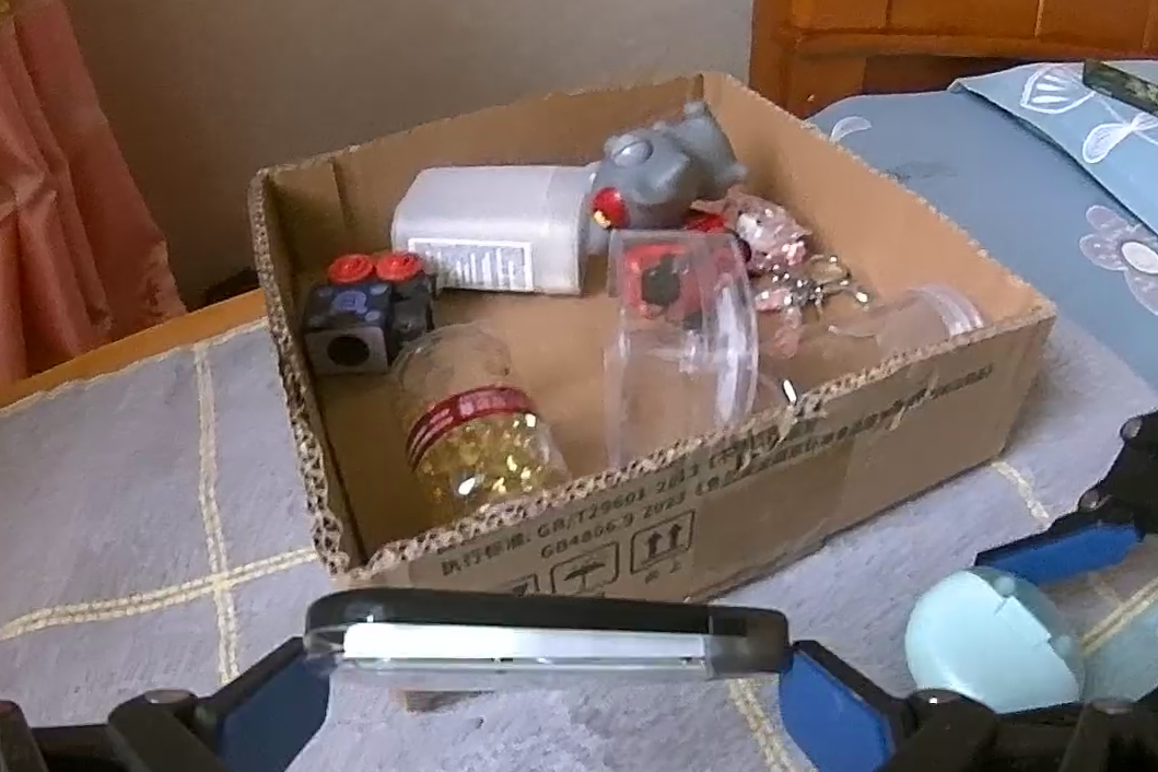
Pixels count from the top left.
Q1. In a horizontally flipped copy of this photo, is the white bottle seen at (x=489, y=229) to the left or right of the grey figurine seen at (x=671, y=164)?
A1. right

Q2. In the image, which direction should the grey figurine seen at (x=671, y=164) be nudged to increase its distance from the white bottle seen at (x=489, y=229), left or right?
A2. right

